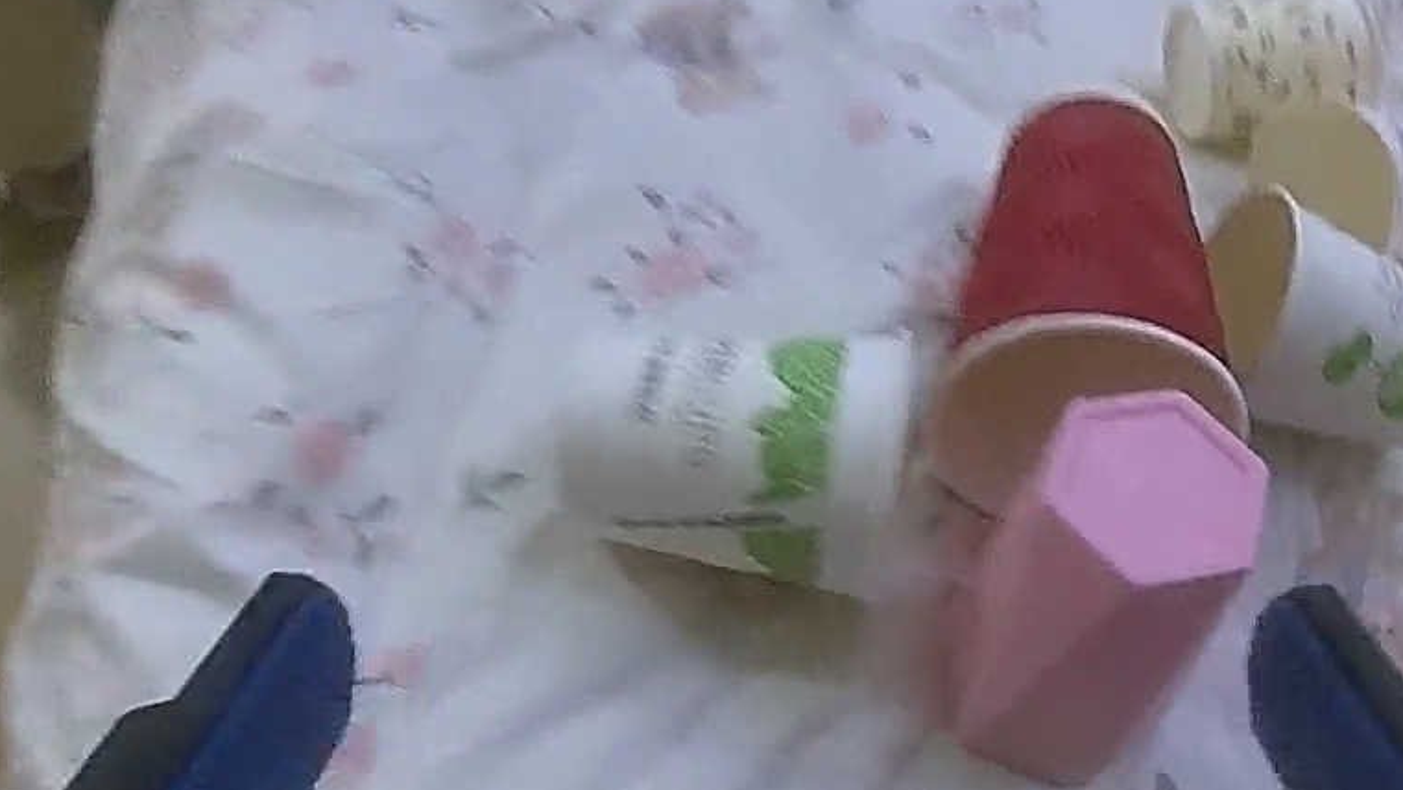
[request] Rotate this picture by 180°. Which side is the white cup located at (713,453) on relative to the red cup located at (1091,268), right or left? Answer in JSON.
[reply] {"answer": "right"}
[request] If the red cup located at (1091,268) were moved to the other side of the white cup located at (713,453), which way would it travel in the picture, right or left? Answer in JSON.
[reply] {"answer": "left"}
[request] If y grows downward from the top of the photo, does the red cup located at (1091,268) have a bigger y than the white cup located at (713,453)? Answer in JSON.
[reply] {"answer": "no"}
